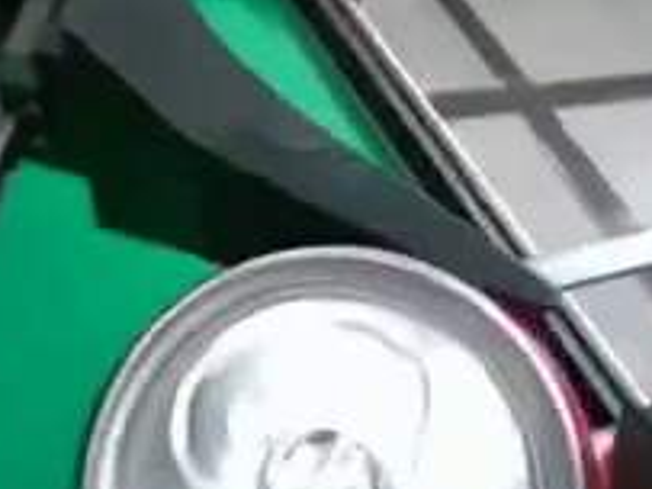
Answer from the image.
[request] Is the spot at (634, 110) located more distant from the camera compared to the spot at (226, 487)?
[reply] yes
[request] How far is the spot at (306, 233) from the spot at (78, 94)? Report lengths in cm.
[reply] 3.7 centimeters
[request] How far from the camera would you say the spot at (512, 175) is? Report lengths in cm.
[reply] 191.5 centimeters
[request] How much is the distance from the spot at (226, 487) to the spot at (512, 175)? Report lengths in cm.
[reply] 183.8 centimeters
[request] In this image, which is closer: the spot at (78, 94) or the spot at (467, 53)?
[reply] the spot at (78, 94)
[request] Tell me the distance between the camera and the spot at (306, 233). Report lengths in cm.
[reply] 14.7 centimeters
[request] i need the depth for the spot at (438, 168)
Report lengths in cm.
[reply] 53.4 centimeters
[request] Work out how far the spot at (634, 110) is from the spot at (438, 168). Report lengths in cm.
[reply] 173.4 centimeters
